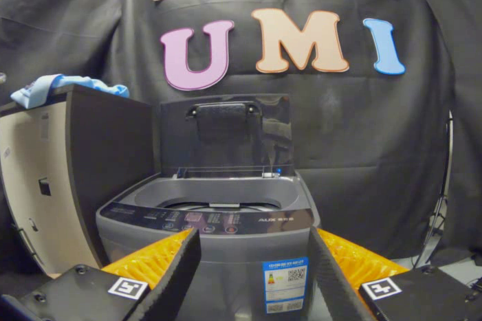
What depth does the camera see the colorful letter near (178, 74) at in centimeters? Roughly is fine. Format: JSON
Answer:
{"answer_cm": 76}
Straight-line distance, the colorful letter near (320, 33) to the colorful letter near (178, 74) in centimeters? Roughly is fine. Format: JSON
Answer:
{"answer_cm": 54}
